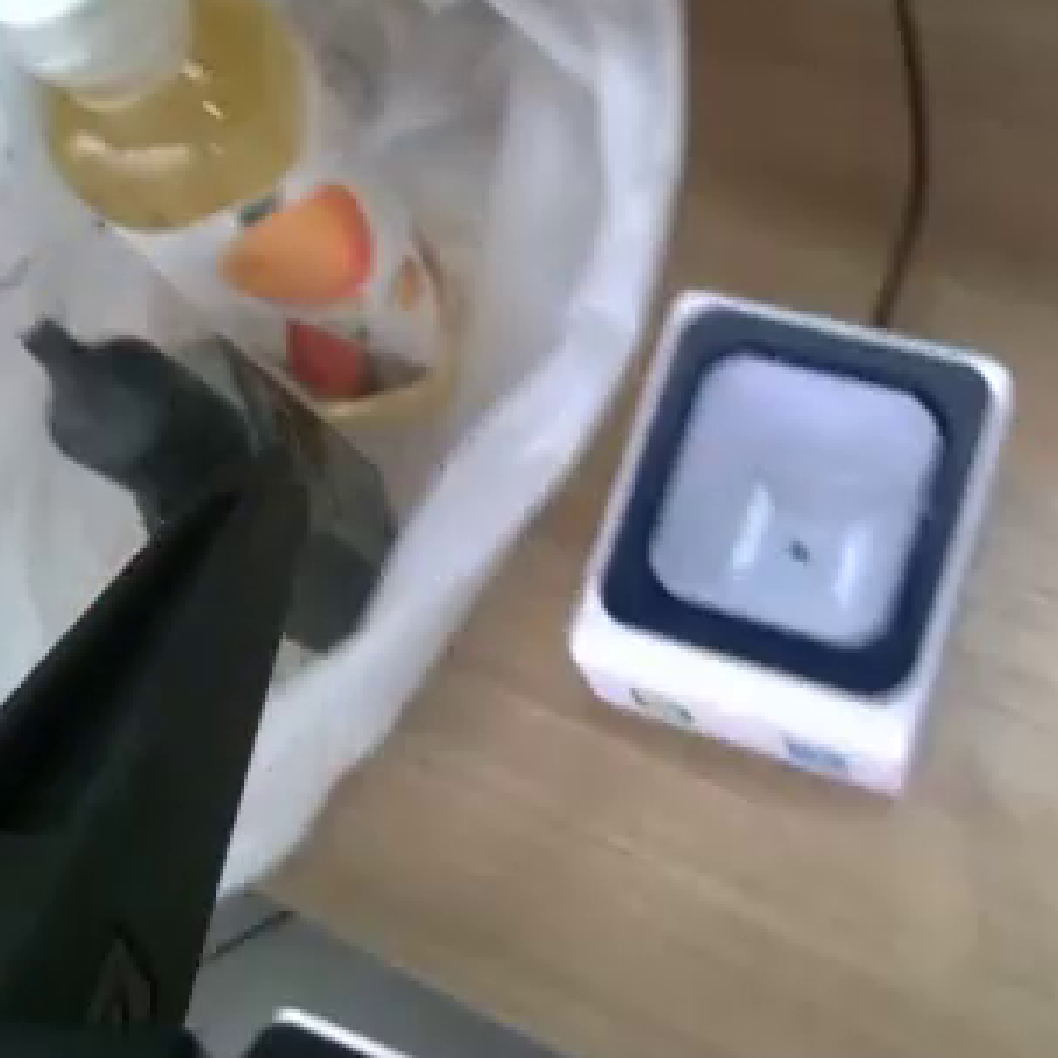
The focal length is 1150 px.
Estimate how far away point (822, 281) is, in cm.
37.0
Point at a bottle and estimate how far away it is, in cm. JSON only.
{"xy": [193, 130], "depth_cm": 27.1}
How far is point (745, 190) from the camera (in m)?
0.386
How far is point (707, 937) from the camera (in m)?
0.314
